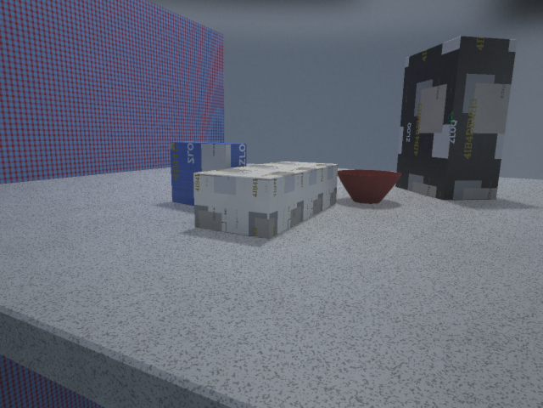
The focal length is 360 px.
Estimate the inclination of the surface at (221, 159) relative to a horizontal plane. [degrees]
90 degrees
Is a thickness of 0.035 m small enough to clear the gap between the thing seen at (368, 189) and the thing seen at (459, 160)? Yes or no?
yes
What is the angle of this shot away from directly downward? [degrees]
79 degrees
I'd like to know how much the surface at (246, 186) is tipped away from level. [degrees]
90 degrees
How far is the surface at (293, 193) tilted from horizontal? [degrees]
90 degrees
